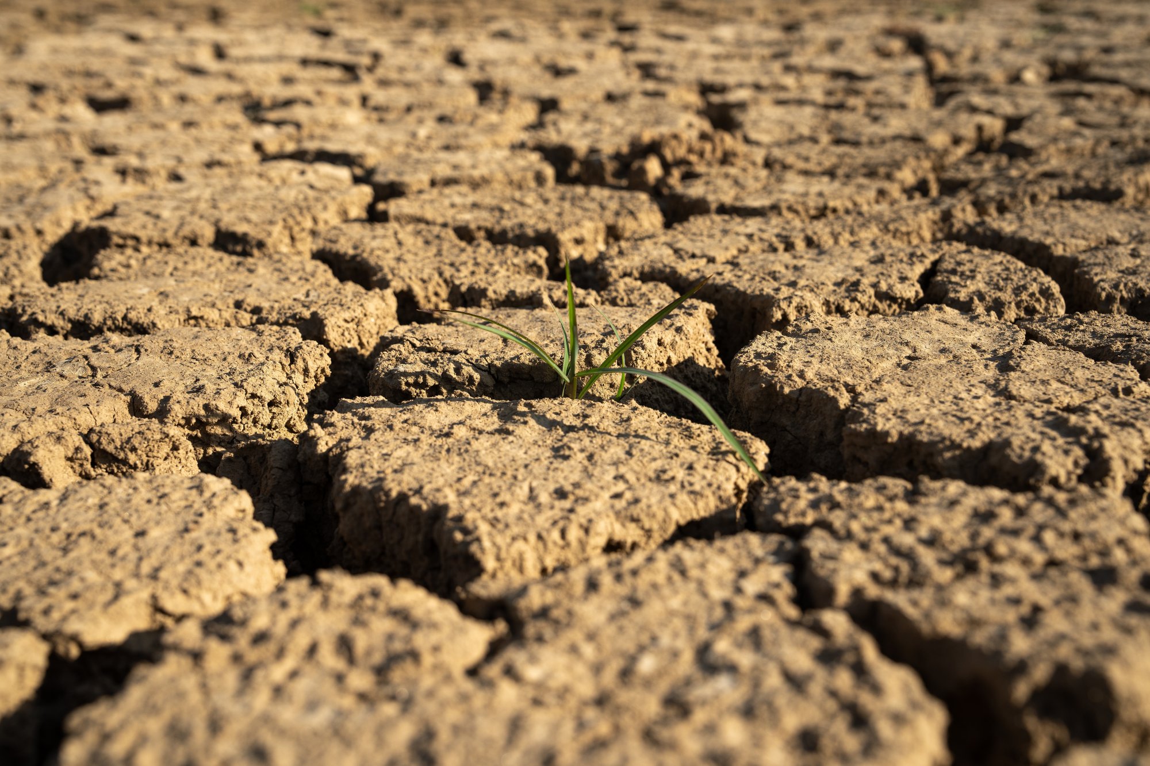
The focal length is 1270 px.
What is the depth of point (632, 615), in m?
0.31
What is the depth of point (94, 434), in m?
0.41
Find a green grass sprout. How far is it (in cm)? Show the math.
Pixel: (607, 362)
Opposite edges: (428, 312), (763, 477)
Size in pixels = √((763 − 428)² + (477 − 312)²) = 373 px
True size ≈ 12.3 cm
Depth = focal length × true size / size in pixels = 1270 × 12.3 / 373 = 41.9 cm
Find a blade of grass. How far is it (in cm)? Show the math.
Pixel: (687, 397)
Opposite edges: (598, 367), (766, 480)
Size in pixels = √((766 − 598)² + (480 − 367)²) = 202 px
True size ≈ 5.9 cm
Depth = focal length × true size / size in pixels = 1270 × 5.9 / 202 = 37.1 cm
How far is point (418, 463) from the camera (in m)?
0.38
